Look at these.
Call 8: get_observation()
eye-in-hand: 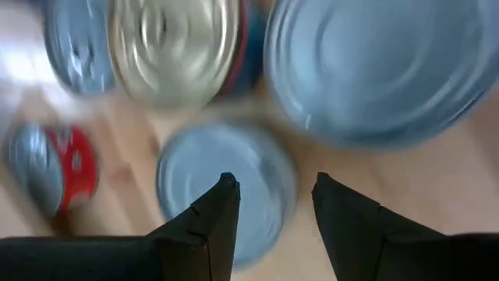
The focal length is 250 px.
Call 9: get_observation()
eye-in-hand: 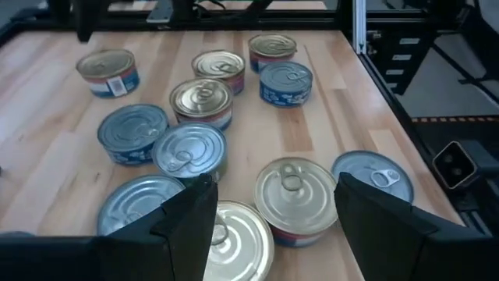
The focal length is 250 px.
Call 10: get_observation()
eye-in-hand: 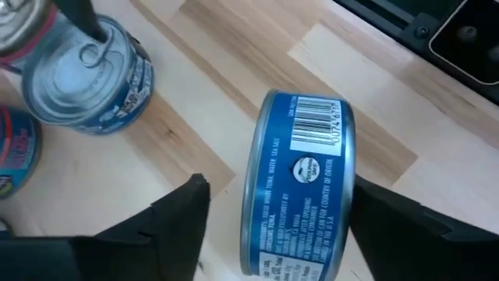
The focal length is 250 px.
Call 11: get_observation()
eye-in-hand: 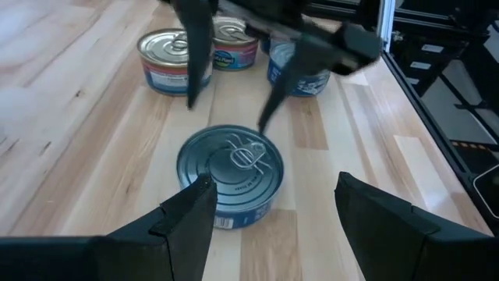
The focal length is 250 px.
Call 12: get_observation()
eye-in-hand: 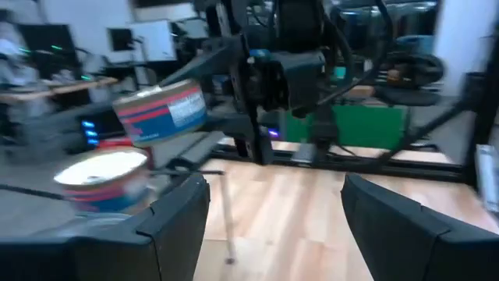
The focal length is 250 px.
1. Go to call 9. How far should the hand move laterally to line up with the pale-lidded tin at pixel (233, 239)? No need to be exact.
26 millimeters to the left
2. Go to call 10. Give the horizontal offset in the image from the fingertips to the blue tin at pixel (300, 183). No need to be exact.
5 millimeters to the right
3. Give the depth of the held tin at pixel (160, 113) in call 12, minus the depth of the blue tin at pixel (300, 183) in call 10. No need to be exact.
144 millimeters
